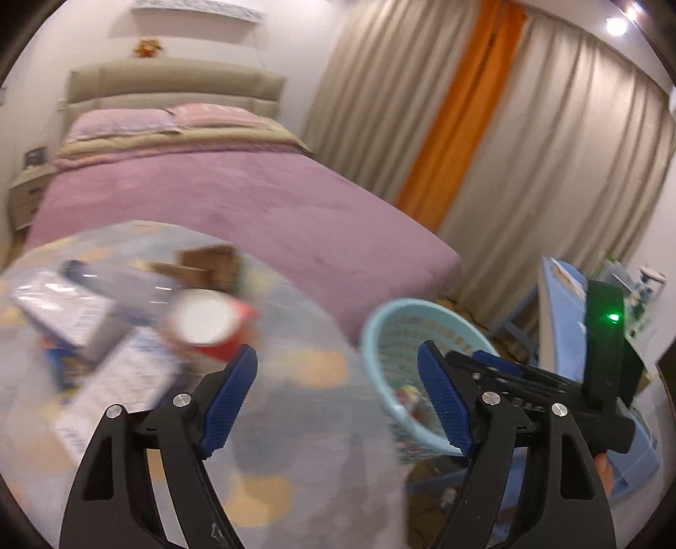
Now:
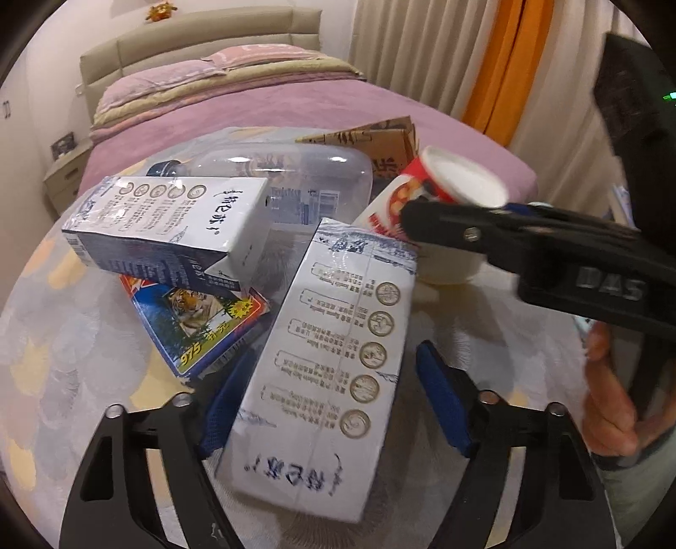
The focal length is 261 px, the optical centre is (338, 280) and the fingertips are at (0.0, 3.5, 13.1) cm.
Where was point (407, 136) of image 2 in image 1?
[210, 274]
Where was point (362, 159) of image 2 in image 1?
[178, 289]
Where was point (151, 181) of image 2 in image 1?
[60, 280]
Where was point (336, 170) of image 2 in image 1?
[159, 296]
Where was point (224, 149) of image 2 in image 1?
[106, 263]
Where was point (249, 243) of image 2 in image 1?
[97, 341]
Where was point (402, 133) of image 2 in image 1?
[206, 272]
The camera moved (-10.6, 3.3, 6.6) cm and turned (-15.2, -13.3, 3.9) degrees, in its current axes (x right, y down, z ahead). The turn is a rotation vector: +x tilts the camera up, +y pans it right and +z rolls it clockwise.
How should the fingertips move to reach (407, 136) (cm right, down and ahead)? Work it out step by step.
Match in image 1: (210, 274)
Lens distortion: too large to triangulate
Depth: about 14.1 cm
Right of the camera: about 4.4 cm
Down from the camera: about -9.1 cm
Offset = (right, down, depth) - fingertips = (4.4, -9.1, 14.1) - (0.0, 3.5, 13.1) = (4.4, -12.6, 1.0) cm
Between the fingers? no
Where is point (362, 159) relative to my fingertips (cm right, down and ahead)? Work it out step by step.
Match in image 1: (178, 289)
Lens distortion: too large to triangulate
Depth: about 14.6 cm
Right of the camera: about 1.5 cm
Down from the camera: about -7.3 cm
Offset = (right, down, depth) - fingertips = (1.5, -7.3, 14.6) - (0.0, 3.5, 13.1) = (1.5, -10.8, 1.5) cm
Between the fingers? no
